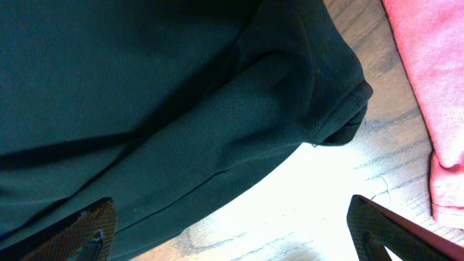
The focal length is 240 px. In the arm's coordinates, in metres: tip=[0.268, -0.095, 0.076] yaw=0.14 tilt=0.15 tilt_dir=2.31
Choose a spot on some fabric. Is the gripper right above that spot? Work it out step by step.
Fabric: pixel (167, 94)
Going straight down, the gripper lands at: (239, 147)
Offset right in the image ~ -0.056 m
Offset up in the image ~ 0.034 m
Image right, in the arm's axes = (cos(yaw), sin(yaw)) = (cos(0.14), sin(0.14)) = (0.990, 0.140)
Image up, in the arm's axes = (-sin(yaw), cos(yaw)) = (-0.140, 0.990)
Move = offset right * image right + offset up * image up = -0.056 * (0.990, 0.140) + 0.034 * (-0.140, 0.990) = (-0.060, 0.026) m
New position = tip + move = (0.268, -0.095) + (-0.060, 0.026) = (0.208, -0.069) m
Length of the move = sqrt((-0.060)**2 + 0.026**2) = 0.065 m
Lined up (within 0.02 m)? 0.065 >= 0.02, so no
